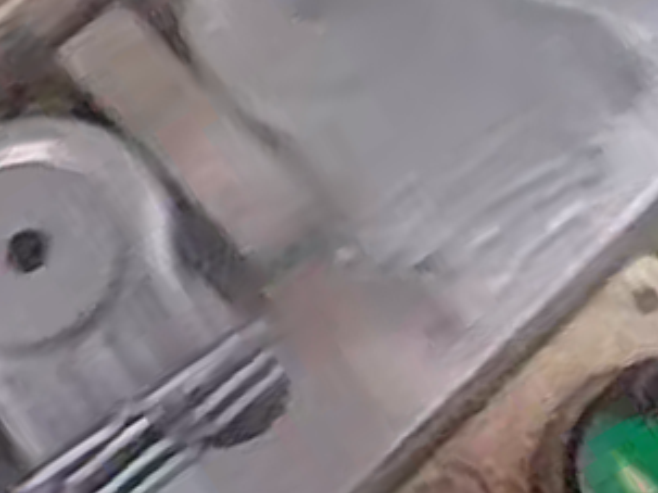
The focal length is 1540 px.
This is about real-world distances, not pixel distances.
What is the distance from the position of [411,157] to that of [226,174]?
0.073m

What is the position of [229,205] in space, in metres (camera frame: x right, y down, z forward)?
(-0.036, -0.015, 0.560)

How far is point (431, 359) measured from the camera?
0.648m

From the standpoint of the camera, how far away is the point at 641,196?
2.037 feet

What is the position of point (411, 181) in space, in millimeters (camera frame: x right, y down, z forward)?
(31, -25, 585)

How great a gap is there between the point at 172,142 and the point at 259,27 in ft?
0.176

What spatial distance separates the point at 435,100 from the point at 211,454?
0.536ft

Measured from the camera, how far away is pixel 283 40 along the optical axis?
0.573 m

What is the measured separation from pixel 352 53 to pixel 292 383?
13.7 cm

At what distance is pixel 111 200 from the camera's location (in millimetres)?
548

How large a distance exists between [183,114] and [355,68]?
0.224 feet

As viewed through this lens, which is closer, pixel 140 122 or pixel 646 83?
pixel 140 122

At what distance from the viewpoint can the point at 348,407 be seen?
0.628m

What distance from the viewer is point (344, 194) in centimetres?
57.0

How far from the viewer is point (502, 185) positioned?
0.601 meters

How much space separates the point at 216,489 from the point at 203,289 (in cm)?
9.9

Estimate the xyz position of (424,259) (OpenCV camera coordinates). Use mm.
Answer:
(36, 5, 586)

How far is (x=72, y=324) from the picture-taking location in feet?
1.788

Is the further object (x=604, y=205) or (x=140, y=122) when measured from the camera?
(x=604, y=205)

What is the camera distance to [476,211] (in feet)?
1.951
